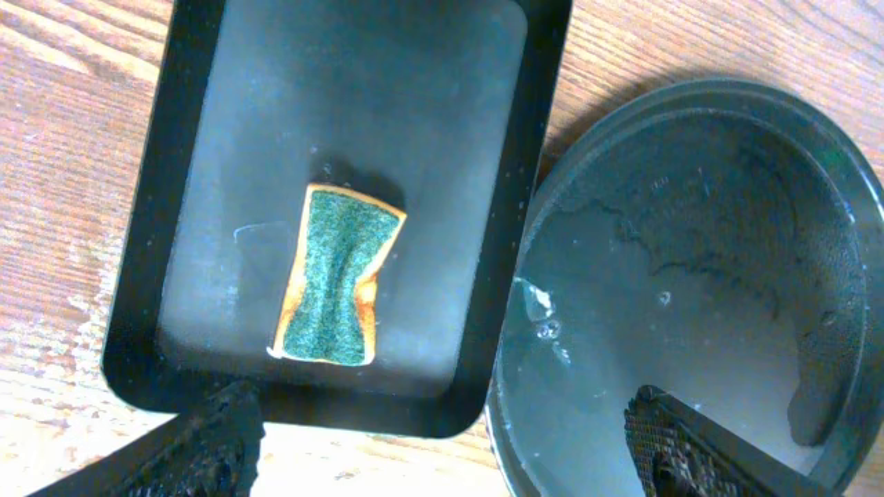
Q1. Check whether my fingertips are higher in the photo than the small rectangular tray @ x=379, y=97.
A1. No

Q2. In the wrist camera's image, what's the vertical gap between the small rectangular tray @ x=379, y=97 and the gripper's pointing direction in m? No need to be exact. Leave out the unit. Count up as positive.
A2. 0.04

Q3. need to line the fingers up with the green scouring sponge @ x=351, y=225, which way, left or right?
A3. left

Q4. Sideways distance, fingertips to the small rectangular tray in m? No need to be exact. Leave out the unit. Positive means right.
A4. -0.04

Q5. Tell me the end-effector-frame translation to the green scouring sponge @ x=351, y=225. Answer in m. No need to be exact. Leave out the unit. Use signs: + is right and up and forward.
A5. -0.05, -0.02, 0.15

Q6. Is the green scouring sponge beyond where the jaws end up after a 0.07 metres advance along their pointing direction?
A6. Yes

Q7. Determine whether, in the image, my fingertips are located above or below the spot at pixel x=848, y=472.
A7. Above

